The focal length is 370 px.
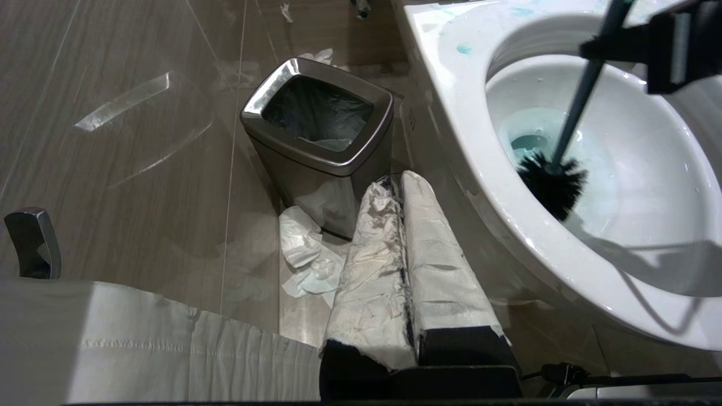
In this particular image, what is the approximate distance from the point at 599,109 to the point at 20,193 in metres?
0.687

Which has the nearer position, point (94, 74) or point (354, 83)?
point (94, 74)

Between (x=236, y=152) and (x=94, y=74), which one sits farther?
(x=236, y=152)

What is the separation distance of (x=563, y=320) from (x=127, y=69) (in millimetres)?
801

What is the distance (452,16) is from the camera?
508 mm

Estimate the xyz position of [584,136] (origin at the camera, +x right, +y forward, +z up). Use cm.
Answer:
(35.6, 59.3, 11.2)

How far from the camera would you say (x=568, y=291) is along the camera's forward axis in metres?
0.349

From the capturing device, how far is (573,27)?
1.677ft

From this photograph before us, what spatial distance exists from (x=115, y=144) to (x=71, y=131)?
45 mm

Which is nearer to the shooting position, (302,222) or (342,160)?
(342,160)

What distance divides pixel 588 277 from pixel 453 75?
0.280 metres

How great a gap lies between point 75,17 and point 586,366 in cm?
86.4

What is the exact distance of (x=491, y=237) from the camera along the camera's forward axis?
40.2 cm

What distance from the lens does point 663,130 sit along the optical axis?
51.5 centimetres

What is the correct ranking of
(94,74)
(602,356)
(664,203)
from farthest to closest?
1. (602,356)
2. (664,203)
3. (94,74)

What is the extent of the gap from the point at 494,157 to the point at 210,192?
1.143ft

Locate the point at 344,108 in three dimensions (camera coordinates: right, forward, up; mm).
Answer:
(-35, 678, 178)

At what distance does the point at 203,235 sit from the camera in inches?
17.14

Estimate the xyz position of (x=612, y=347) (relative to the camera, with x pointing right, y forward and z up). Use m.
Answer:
(0.468, 0.688, -0.268)

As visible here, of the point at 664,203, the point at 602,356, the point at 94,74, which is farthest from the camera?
the point at 602,356

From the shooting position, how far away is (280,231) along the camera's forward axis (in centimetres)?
80.2

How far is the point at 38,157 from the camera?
22.2 cm

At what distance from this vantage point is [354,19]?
94.7cm
